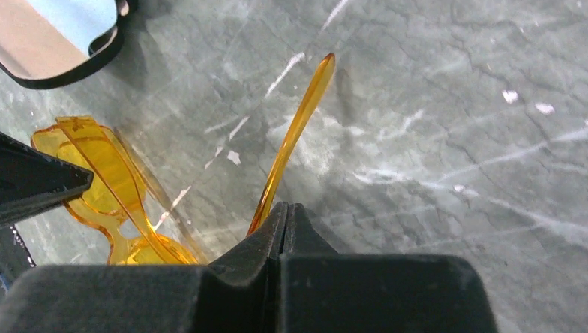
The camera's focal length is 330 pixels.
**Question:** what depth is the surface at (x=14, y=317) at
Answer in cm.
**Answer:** 3 cm

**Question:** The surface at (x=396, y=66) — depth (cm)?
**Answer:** 12 cm

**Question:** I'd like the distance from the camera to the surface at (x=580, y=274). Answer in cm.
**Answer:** 10 cm

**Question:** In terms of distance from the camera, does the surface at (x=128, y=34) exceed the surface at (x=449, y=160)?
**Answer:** yes

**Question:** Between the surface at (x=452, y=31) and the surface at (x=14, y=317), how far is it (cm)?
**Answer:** 13 cm

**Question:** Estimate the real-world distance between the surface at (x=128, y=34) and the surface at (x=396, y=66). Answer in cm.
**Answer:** 16 cm

